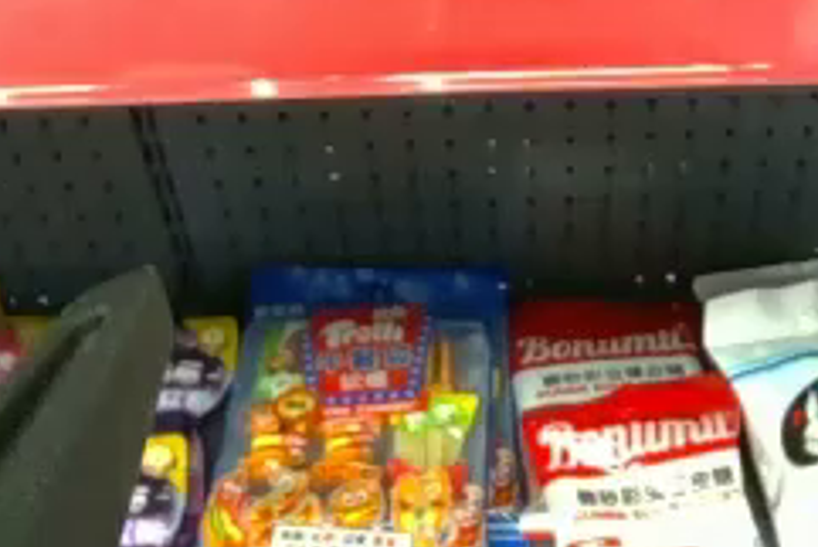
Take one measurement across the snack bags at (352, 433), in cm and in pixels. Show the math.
True size ~ 16.3 cm
Edges: (221, 428), (495, 439)
Size in the image = sqrt((495 - 221)**2 + (439 - 428)**2) = 274 px
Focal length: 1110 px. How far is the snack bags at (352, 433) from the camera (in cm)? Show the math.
Depth = focal length * true size / size in the image = 1110 * 16.3 / 274 = 66.0 cm
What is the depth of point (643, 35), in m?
0.276
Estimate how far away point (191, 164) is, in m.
0.688
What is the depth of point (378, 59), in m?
0.277
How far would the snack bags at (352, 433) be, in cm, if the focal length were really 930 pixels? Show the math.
Depth = focal length * true size / size in the image = 930 * 16.3 / 274 = 55.3 cm
